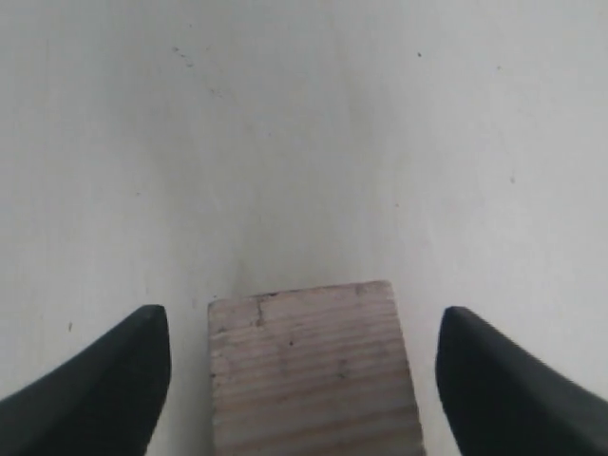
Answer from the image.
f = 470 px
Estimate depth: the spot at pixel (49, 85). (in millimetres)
Somewhere near 200 mm.

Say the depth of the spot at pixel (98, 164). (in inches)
That's 7.4 in.

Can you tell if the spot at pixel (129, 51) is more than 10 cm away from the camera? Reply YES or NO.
YES

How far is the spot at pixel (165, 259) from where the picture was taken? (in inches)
About 6.9 in.

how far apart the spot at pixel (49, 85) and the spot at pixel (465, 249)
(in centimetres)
Approximately 18.4 cm.

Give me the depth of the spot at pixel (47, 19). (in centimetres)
Estimated at 21.2 cm.

